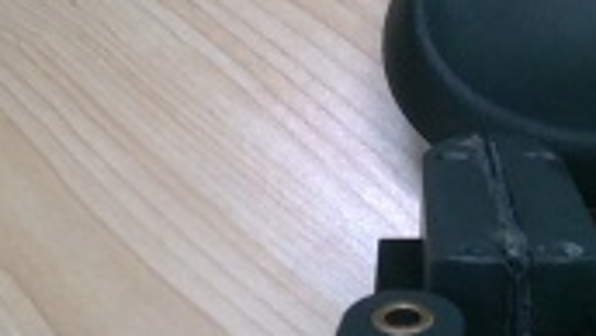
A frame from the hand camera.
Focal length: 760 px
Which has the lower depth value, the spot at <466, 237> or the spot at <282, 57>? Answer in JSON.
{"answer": "spot at <466, 237>"}
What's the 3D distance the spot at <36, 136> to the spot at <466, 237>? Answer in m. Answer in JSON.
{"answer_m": 0.129}
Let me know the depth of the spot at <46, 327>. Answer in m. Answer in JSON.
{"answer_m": 0.154}
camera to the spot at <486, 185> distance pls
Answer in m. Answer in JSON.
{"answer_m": 0.089}
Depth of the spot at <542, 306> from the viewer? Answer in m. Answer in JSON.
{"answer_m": 0.075}
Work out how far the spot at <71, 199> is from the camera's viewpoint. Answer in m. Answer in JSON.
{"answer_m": 0.169}
